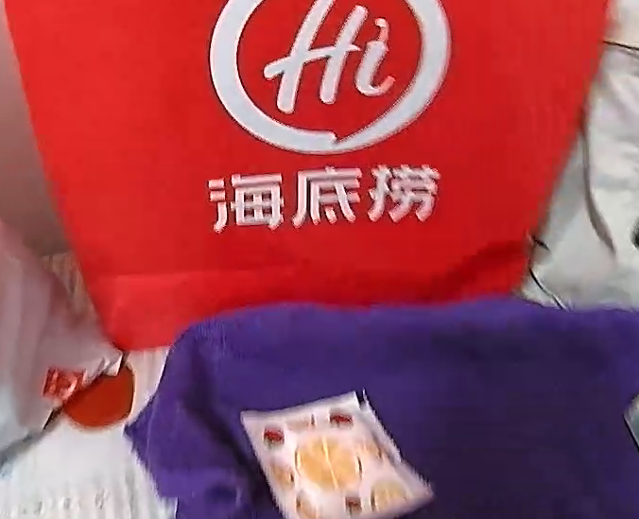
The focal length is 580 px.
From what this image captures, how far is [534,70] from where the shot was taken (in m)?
0.218

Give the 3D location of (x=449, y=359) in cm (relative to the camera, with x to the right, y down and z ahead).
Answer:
(6.4, 4.8, 27.7)

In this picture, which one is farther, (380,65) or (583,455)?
(583,455)

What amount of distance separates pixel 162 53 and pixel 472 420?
210 millimetres

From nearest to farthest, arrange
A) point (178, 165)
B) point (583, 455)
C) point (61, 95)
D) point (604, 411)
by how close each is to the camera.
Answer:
1. point (61, 95)
2. point (178, 165)
3. point (583, 455)
4. point (604, 411)

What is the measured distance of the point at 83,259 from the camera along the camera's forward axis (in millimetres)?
251

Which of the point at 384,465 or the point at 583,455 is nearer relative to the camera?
the point at 384,465

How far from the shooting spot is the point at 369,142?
23.0 centimetres

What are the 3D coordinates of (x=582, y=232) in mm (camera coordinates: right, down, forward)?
(145, -22, 303)

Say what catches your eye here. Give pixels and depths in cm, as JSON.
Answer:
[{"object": "orange-print packet", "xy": [338, 469], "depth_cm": 22.5}, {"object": "red paper bag", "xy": [315, 56], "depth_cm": 20.3}]

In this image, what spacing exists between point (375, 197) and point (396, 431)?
0.106 meters

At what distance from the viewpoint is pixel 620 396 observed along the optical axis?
27.9 cm

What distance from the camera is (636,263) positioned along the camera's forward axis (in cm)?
28.7

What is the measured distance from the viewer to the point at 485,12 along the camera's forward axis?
19.9 centimetres

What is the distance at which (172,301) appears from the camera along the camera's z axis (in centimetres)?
27.4

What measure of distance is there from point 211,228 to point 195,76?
2.81 inches

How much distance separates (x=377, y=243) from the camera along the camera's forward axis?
0.873 feet

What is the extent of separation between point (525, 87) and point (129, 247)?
17.9cm
